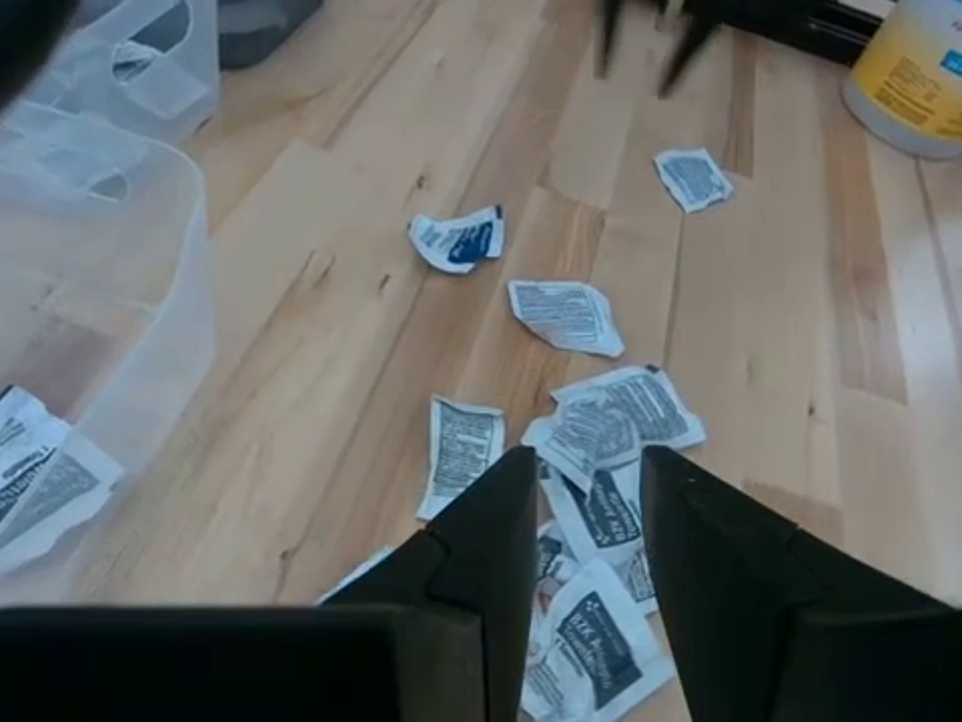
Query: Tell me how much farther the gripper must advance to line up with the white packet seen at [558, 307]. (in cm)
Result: 20.6
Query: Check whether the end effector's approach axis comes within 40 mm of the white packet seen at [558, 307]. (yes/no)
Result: Yes
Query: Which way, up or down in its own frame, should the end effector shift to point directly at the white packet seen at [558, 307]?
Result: down
